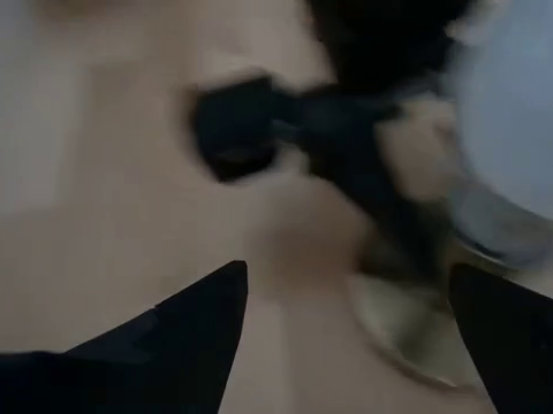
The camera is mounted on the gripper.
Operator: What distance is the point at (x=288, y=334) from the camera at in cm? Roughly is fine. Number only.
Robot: 18
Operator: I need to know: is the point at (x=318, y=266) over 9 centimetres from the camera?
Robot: Yes
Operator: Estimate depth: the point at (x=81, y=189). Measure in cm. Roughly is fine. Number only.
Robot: 24
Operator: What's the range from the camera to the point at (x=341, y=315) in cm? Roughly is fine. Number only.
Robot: 18
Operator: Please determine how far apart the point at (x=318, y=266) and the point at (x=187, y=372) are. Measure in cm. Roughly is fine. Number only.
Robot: 13
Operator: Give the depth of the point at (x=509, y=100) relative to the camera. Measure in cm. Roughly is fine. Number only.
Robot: 7
